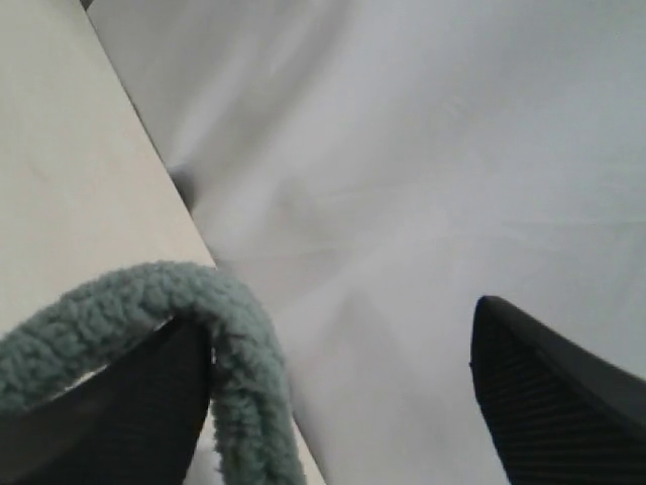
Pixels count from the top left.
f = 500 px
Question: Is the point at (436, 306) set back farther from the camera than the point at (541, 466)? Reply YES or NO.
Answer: YES

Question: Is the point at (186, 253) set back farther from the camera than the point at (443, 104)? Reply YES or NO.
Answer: YES

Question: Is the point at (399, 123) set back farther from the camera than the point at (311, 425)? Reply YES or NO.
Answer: NO

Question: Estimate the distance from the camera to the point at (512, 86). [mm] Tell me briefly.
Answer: I'd say 297 millimetres.

